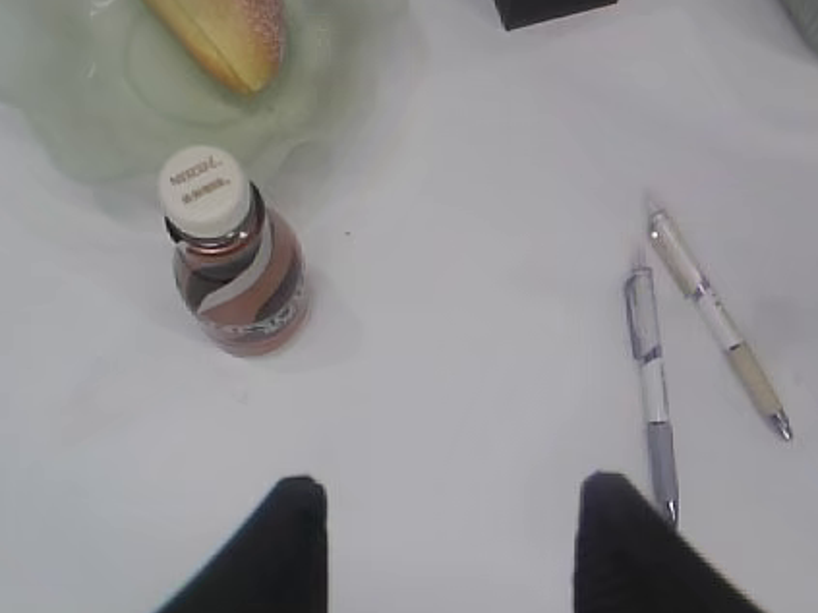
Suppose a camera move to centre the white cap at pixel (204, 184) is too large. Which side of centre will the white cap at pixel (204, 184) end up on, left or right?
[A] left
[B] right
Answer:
[B] right
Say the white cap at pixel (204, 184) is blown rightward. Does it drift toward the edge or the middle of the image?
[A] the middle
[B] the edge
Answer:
[A] the middle
